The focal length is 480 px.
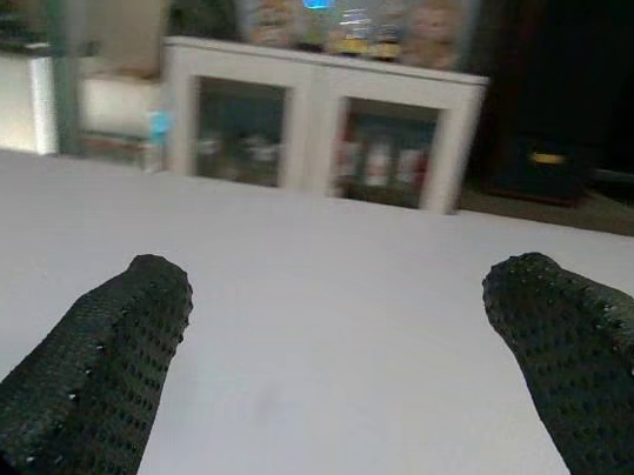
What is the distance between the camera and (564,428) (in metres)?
0.083

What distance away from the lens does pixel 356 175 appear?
109.9 centimetres

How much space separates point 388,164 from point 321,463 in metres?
0.894

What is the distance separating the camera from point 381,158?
1.079 meters

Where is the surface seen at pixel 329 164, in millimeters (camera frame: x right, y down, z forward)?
(28, -162, 1051)

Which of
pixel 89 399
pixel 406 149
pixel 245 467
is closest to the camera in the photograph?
pixel 89 399

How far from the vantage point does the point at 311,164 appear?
3.456 feet

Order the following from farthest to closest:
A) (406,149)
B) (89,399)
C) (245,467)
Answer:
(406,149), (245,467), (89,399)

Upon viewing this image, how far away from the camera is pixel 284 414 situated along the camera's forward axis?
0.922 ft

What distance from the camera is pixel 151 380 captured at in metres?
0.083

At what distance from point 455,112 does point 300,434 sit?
33.66 inches

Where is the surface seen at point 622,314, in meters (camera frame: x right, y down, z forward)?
(0.048, 0.012, 0.075)

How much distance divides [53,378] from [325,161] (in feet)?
3.300

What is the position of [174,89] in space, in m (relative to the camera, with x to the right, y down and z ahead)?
(-0.302, -0.312, 0.998)

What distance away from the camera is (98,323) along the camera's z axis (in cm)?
7.1

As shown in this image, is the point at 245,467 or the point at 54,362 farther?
the point at 245,467

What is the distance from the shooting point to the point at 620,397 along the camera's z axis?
6.9 centimetres

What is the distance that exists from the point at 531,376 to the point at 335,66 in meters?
0.955

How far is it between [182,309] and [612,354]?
7.8cm

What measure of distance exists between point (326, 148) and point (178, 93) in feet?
1.105

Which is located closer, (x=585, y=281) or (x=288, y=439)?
(x=585, y=281)

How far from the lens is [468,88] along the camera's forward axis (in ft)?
3.150
